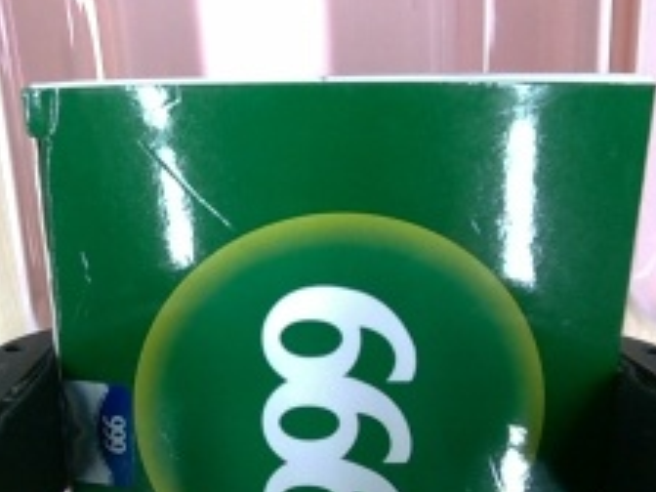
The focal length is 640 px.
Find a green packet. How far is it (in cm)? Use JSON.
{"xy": [341, 244], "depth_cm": 7.6}
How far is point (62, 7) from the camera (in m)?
0.274
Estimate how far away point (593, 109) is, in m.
0.071
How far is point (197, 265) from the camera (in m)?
0.078
